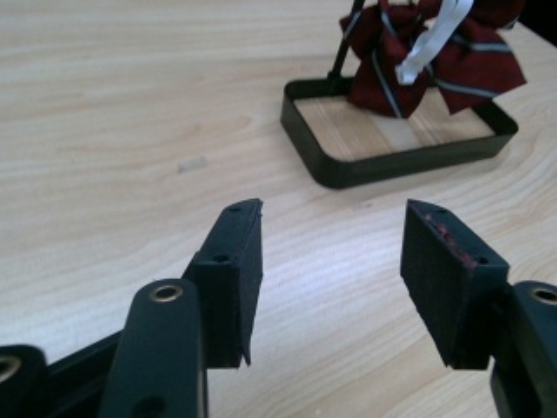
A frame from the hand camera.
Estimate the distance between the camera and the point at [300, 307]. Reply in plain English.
Looks like 218 mm.

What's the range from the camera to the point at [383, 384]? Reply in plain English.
Its depth is about 198 mm.

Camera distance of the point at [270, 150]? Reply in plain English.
Close to 295 mm.

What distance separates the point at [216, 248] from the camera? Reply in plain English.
Roughly 80 mm from the viewpoint.

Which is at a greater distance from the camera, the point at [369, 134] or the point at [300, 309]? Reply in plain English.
The point at [369, 134], by depth.

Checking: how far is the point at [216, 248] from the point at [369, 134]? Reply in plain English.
My estimate is 259 mm.

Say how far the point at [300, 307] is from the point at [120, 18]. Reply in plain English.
The distance is about 338 mm.

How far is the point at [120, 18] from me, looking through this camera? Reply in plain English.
Roughly 378 mm.

